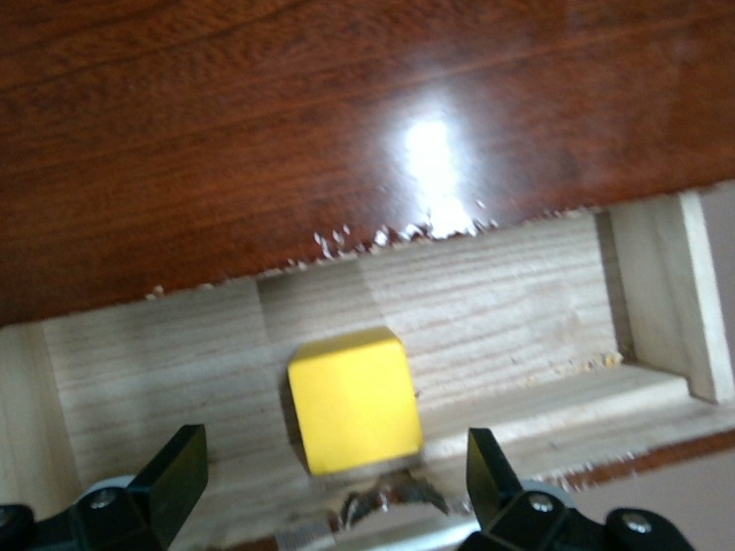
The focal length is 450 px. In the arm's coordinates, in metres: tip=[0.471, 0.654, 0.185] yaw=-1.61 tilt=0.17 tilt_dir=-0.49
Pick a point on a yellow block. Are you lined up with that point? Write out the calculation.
Yellow block: at (350, 379)
Where the gripper would land: (340, 421)
Error right in the image: about 0.005 m
Error up in the image: about 0.018 m
Image right, in the arm's axes = (cos(yaw), sin(yaw)) = (cos(-1.61), sin(-1.61)) = (-0.039, -0.999)
Image up, in the arm's axes = (-sin(yaw), cos(yaw)) = (0.999, -0.039)
Move = error right * image right + error up * image up = 0.005 * (-0.039, -0.999) + 0.018 * (0.999, -0.039) = (0.018, -0.006) m
Target = tip + move = (0.471, 0.654) + (0.018, -0.006) = (0.489, 0.648) m
Length of the move = sqrt(0.018^2 + (-0.006)^2) = 0.019 m
Lined up (within 0.02 m)? 0.019 < 0.02, so yes
